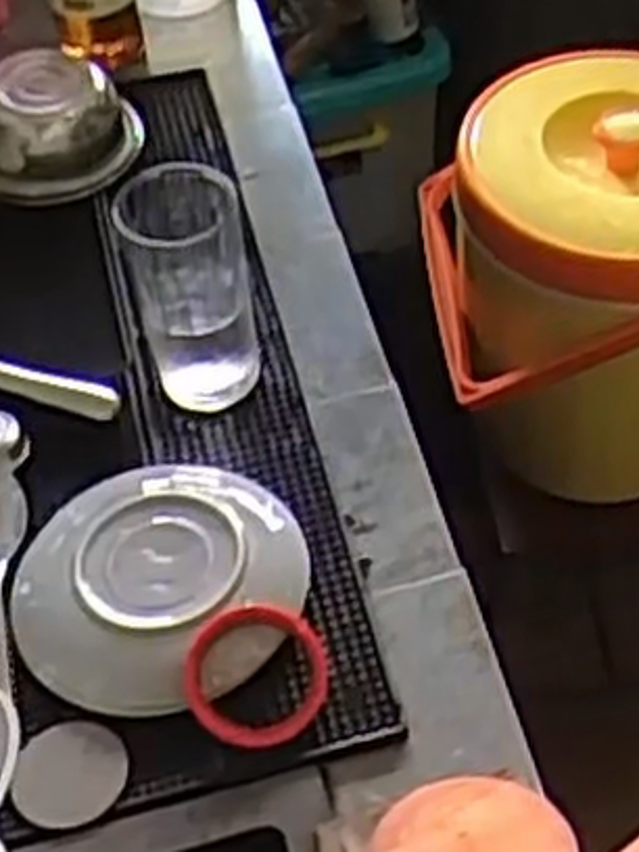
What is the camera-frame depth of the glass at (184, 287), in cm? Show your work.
Edge pixels: (162, 162), (233, 406)
Actual size parallel to the image plane ~ 15.3 cm
Size in pixels = sqrt((233 - 162)**2 + (406 - 162)**2) = 254 px
Focal length ~ 1440 px
Distance from the camera = focal length * actual size / size in pixels = 1440 * 15.3 / 254 = 86.7 cm
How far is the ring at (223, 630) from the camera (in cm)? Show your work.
Edge pixels: (183, 675), (330, 675)
Actual size parallel to the image plane ~ 7.7 cm
Size in pixels = 330 - 183 = 147 px
Distance from the camera = focal length * actual size / size in pixels = 1440 * 7.7 / 147 = 75.4 cm
